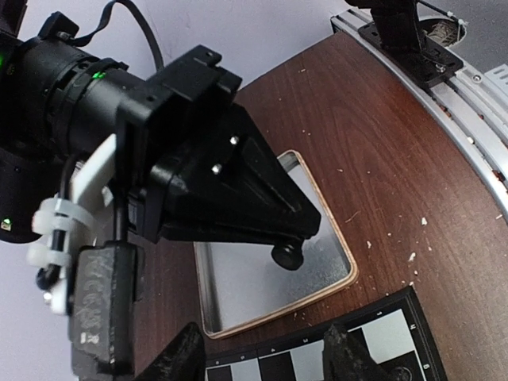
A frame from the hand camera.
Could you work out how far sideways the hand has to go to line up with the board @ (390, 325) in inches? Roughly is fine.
right 4

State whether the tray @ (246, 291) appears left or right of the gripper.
left

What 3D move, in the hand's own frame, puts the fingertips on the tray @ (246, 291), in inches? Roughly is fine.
left 1, down 4, forward 6

